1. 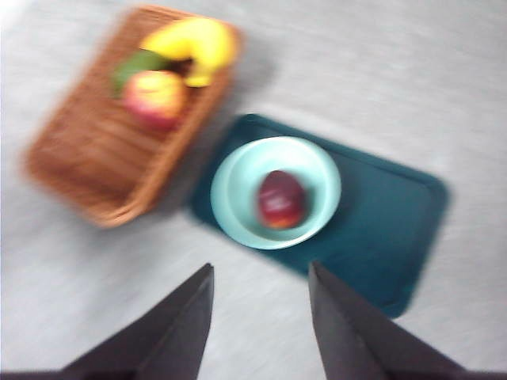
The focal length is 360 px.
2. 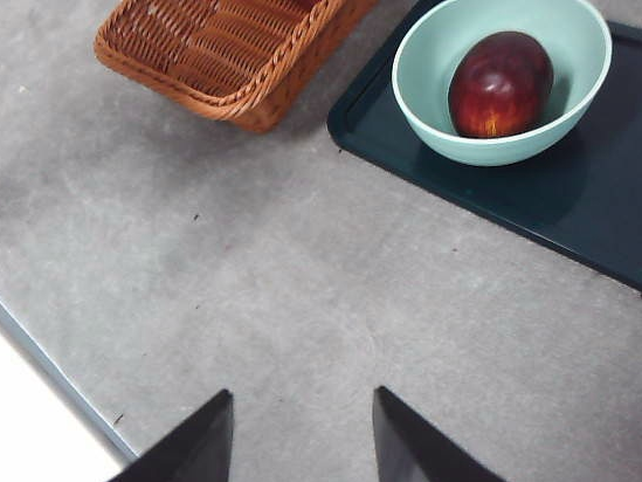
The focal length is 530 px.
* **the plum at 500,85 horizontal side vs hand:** right
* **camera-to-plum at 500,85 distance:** 299 millimetres
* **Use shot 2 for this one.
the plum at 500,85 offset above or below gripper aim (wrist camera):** up: 66 millimetres
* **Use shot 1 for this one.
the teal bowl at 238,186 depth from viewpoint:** 390 millimetres
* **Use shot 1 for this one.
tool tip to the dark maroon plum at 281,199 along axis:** 219 millimetres
